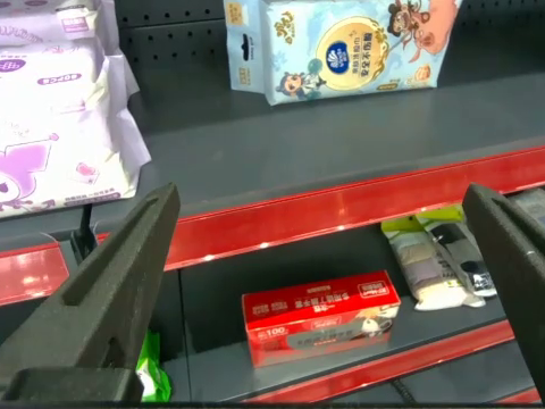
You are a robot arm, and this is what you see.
Prompt: camera to the red box at (x=319, y=316) distance pls
Measure in cm.
Response: The camera is separated from the red box at (x=319, y=316) by 54.6 cm.

Prompt: camera to the purple tissue packs at (x=13, y=125) distance pls
Measure in cm.
Response: The camera is separated from the purple tissue packs at (x=13, y=125) by 25.3 cm.

Prompt: camera to pixel (x=72, y=249) distance pls
Measure in cm.
Response: The camera is separated from pixel (x=72, y=249) by 29.2 cm.

Prompt: camera to pixel (x=404, y=109) distance pls
Measure in cm.
Response: The camera is separated from pixel (x=404, y=109) by 40.0 cm.

Prompt: camera to pixel (x=103, y=115) distance pls
Measure in cm.
Response: The camera is separated from pixel (x=103, y=115) by 26.6 cm.

Prompt: camera to pixel (x=317, y=25) distance pls
Measure in cm.
Response: The camera is separated from pixel (x=317, y=25) by 36.2 cm.

Prompt: Please tell me the depth of pixel (x=533, y=72) as seen from the camera. Measure in cm.
Response: Looking through the camera, pixel (x=533, y=72) is about 46.2 cm away.

Prompt: Give me the direct distance from the purple tissue packs at (x=13, y=125) to the red box at (x=319, y=316). Measure in cm.
Response: Going straight from the purple tissue packs at (x=13, y=125) to the red box at (x=319, y=316) covers 43.7 cm.

